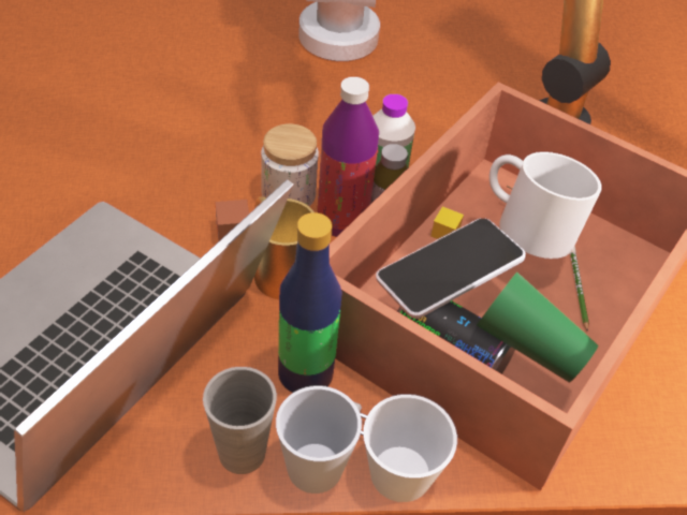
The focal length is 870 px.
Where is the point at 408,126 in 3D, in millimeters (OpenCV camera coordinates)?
(80, -162, 1076)

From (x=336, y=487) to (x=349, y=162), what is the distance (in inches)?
14.00

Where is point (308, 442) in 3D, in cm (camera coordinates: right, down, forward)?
(-3.5, 18.6, 87.6)

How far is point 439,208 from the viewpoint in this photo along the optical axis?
111.5 centimetres

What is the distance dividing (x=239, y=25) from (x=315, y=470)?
80.2 centimetres

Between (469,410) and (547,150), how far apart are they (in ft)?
1.330

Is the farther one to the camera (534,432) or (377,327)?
(377,327)

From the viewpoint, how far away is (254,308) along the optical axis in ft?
3.260

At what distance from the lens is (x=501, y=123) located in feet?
3.704

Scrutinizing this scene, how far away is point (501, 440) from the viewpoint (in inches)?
33.65

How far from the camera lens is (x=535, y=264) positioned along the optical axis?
1.063 meters

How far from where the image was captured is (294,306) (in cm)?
81.7

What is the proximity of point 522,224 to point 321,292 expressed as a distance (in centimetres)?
28.3

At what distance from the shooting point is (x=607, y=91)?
4.288ft

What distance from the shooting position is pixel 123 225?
3.438ft

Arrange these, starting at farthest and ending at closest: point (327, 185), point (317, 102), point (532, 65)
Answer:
1. point (532, 65)
2. point (317, 102)
3. point (327, 185)

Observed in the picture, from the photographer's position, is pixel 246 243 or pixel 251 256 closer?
pixel 246 243
